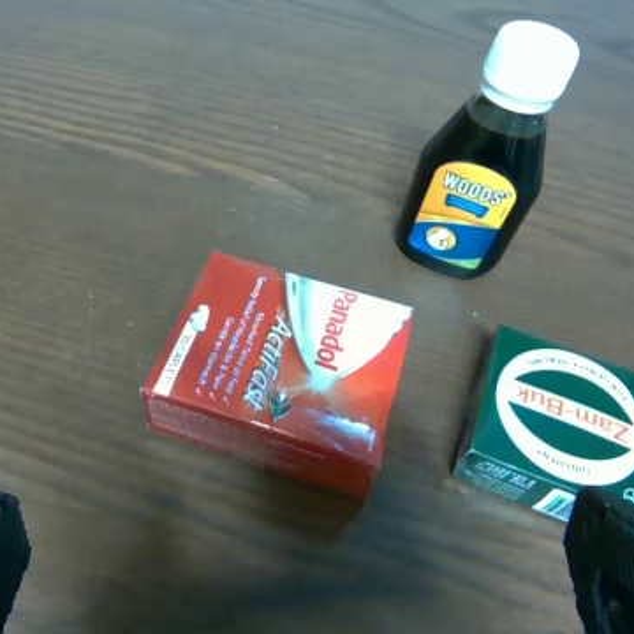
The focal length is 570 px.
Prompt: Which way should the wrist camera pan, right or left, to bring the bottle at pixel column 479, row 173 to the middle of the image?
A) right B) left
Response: A)

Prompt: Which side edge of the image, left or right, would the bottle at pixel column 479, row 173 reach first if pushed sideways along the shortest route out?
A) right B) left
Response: A)

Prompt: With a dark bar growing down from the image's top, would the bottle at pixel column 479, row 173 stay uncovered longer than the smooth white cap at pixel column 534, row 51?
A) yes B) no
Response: A)

